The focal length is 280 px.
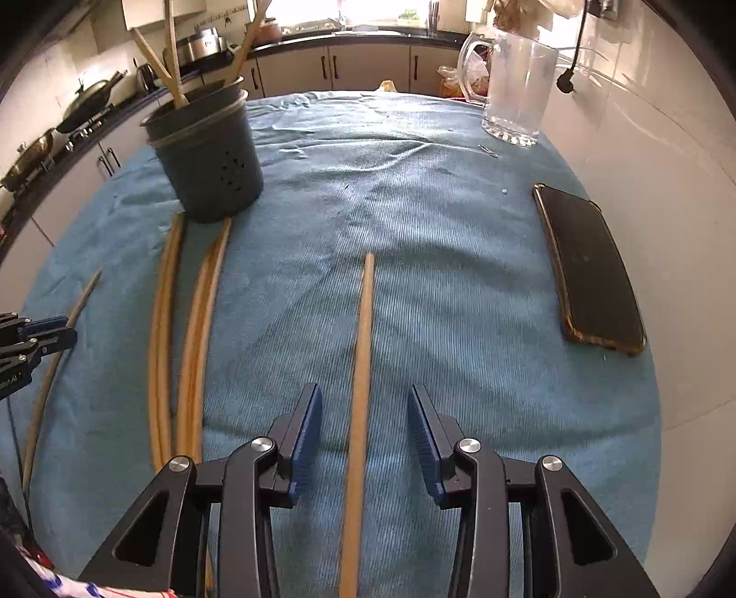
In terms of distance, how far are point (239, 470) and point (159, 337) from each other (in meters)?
0.120

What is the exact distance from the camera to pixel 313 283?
16.2 centimetres

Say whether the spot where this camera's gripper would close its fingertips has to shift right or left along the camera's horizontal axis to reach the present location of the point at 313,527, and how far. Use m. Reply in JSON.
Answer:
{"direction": "left", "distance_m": 0.023}

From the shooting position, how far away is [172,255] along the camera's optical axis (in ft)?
0.569

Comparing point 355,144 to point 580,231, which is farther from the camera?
point 355,144

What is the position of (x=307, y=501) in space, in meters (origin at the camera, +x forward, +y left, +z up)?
(0.104, 0.024, -0.081)

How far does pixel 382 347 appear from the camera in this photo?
0.142 metres

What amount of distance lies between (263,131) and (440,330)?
32.7 centimetres

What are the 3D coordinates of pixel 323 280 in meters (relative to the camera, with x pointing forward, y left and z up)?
(0.163, 0.023, 0.022)

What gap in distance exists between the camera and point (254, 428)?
0.398ft

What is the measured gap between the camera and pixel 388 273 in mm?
164

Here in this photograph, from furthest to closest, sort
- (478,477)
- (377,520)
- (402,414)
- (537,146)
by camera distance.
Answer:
(537,146) > (402,414) > (377,520) > (478,477)

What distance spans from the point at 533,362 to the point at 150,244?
11.80 inches

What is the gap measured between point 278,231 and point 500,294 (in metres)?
0.152

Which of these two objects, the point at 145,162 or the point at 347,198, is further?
the point at 145,162

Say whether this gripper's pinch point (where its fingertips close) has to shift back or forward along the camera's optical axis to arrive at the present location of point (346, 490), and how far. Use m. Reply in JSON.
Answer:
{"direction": "back", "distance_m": 0.022}

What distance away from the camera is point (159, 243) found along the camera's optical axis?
0.190 metres

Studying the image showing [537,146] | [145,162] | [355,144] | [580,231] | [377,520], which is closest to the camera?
[377,520]

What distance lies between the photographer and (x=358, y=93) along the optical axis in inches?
14.02

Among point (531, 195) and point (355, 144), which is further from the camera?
point (355, 144)

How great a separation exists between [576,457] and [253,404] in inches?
6.73

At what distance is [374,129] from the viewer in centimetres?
26.7

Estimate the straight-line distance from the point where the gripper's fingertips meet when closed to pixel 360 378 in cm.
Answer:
0.9

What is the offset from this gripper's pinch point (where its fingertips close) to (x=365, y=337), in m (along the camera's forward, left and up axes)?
(0.015, 0.000, 0.026)

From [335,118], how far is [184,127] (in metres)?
0.230

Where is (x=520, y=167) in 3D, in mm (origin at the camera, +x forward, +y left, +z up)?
(234, -167, 160)

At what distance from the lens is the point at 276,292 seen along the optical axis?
6.30 inches
